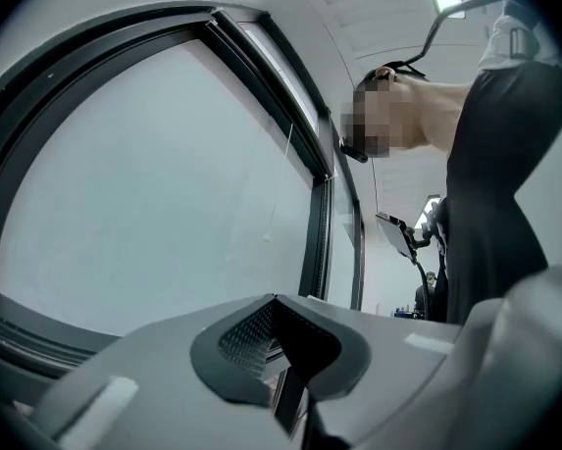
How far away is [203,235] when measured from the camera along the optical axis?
27.3 centimetres

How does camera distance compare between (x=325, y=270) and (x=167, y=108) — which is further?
(x=325, y=270)

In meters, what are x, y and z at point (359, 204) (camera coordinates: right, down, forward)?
(0.842, -0.220, 1.486)

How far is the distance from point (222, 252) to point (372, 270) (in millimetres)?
1833

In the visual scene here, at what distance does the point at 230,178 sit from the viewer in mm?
324

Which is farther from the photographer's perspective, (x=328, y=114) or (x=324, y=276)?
(x=328, y=114)

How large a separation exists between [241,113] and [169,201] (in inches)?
11.95

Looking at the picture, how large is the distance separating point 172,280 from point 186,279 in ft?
0.093

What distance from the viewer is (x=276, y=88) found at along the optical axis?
34.1 centimetres

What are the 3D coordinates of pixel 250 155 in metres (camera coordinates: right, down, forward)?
(-0.080, -0.187, 0.369)

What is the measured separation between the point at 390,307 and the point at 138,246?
2080 mm

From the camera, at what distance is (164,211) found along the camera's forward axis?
8.47 inches

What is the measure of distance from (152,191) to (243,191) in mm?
201

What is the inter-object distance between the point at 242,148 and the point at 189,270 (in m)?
0.310

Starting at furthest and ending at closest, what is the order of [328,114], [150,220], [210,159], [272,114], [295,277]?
[328,114], [295,277], [272,114], [210,159], [150,220]

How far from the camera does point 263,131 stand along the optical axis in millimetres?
403

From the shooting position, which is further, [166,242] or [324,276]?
[324,276]

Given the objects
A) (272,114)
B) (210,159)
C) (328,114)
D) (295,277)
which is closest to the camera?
(210,159)

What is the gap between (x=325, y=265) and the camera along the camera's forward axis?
562 millimetres

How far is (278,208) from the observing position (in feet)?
1.497

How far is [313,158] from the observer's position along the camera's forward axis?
1.792ft

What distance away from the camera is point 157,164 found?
0.660 feet

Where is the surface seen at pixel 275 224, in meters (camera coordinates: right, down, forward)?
(-0.018, -0.003, 0.445)
